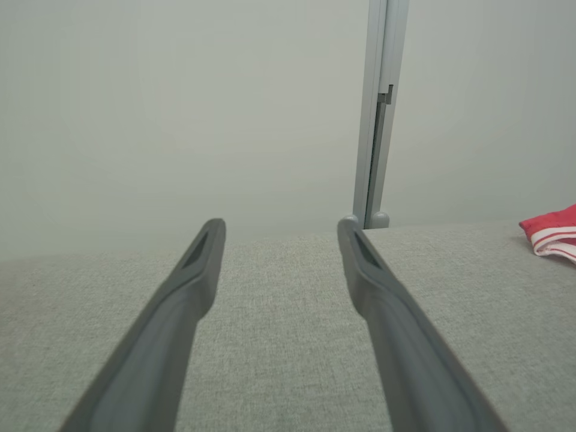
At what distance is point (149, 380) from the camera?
0.201ft

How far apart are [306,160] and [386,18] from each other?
0.915 ft

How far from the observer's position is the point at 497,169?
62.7 centimetres

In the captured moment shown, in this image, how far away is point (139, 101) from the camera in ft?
1.640

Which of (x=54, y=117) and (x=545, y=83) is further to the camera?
(x=545, y=83)

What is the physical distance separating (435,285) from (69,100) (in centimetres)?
61.3

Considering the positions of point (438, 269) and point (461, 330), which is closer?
point (461, 330)

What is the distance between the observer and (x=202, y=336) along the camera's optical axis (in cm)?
19.6

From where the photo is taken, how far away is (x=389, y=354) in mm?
63

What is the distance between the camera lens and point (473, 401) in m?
0.050

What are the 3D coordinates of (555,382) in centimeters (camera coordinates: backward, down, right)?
(-15.4, 9.2, 14.7)

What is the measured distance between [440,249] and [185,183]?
1.527ft

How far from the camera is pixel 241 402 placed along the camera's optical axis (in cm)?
15.5

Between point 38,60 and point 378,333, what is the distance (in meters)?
0.645

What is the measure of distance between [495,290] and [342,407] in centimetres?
15.6

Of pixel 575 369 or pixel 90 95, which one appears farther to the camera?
pixel 90 95

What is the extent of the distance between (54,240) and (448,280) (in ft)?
2.374

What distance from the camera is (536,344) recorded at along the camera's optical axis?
0.176 meters

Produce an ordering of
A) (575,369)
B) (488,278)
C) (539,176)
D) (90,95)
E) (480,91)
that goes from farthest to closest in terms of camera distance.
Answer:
1. (539,176)
2. (480,91)
3. (90,95)
4. (488,278)
5. (575,369)

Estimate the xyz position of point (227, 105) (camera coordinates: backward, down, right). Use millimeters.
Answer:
(-515, -196, -108)

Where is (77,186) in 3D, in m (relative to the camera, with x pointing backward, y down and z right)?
(-0.559, -0.056, -0.408)

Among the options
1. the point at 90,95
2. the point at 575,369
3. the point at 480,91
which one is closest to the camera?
the point at 575,369

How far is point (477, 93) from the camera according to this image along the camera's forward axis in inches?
21.56
